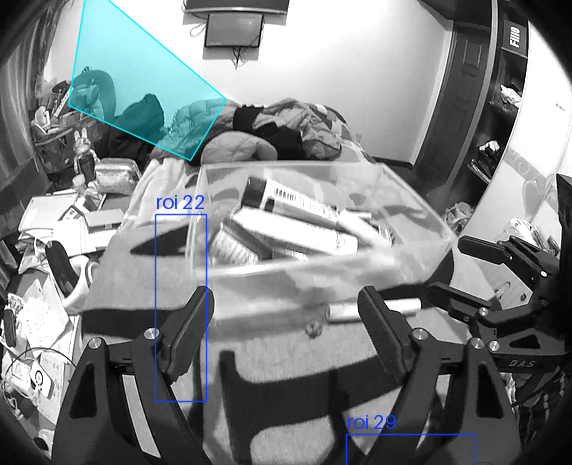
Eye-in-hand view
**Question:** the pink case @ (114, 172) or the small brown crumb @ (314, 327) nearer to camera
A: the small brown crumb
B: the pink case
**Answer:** A

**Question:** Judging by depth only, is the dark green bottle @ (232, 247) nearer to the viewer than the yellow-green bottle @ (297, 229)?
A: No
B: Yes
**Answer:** B

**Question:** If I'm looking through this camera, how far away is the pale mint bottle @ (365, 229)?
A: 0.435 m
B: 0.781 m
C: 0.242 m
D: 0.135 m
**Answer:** C

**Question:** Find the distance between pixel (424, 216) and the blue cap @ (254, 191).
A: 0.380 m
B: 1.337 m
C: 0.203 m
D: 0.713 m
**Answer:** C

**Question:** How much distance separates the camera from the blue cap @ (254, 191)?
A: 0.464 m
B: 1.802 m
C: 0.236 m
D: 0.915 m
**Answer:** C

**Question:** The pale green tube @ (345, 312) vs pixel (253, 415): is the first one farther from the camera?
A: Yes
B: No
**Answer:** A

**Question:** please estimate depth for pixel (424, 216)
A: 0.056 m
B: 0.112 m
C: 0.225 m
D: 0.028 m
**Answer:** C

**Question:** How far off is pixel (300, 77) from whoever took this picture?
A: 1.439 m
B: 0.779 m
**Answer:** A

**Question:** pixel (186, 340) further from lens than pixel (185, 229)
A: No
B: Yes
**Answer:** A

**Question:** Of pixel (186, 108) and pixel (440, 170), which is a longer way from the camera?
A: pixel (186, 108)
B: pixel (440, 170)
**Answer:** B

